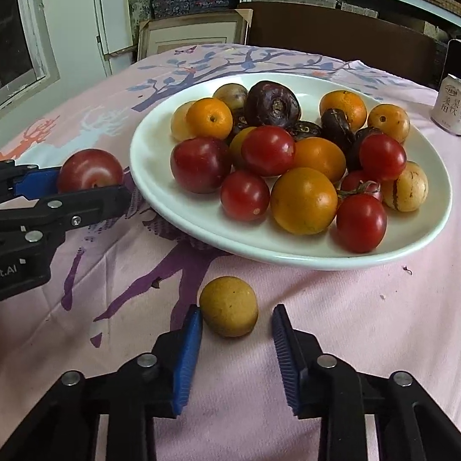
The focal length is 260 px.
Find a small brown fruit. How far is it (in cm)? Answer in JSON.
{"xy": [229, 306], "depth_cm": 11.3}
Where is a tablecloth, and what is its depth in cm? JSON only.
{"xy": [384, 339], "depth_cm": 11.7}
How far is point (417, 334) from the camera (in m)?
0.116
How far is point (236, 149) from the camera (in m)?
0.162
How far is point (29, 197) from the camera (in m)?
0.119
